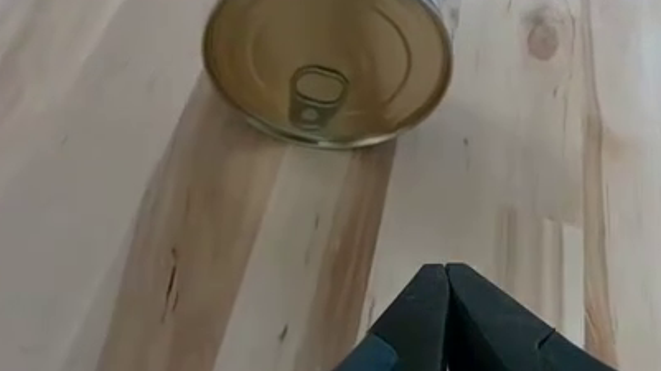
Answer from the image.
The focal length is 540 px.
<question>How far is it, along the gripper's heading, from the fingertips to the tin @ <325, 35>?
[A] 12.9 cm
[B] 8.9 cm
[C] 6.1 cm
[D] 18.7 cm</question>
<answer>B</answer>
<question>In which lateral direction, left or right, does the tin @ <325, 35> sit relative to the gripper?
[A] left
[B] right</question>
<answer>A</answer>
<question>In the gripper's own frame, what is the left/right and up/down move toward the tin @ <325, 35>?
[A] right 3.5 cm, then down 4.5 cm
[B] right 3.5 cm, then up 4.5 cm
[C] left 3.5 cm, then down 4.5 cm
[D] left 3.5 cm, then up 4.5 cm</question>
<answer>D</answer>
